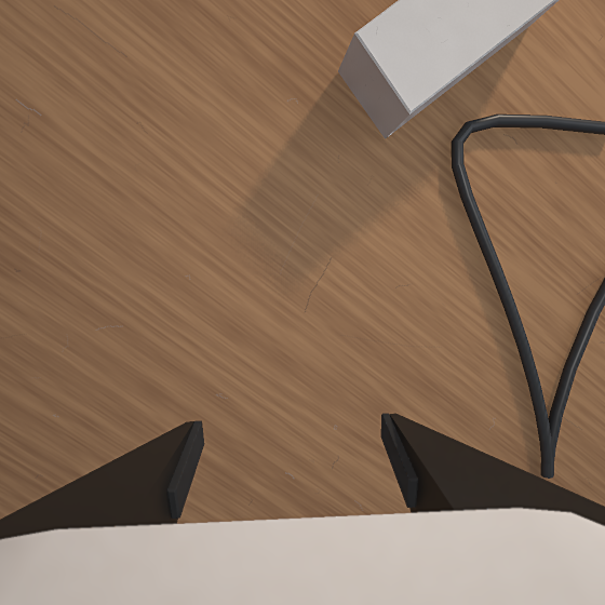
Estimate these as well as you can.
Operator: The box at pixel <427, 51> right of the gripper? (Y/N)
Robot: Y
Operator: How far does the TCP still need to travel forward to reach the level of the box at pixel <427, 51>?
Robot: 91 mm
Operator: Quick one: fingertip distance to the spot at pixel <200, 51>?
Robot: 185 mm
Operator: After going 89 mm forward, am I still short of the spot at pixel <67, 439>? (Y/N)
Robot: N
